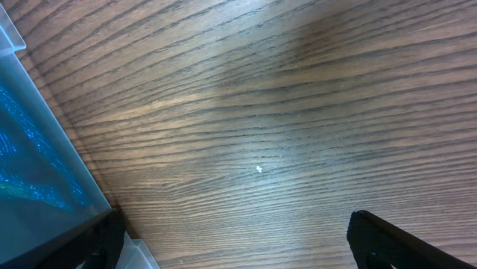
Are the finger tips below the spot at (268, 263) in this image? no
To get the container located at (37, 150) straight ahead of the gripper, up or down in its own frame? down
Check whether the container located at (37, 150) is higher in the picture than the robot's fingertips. yes
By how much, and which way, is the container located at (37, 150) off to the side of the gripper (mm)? left 171 mm
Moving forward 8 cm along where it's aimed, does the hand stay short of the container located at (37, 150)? yes
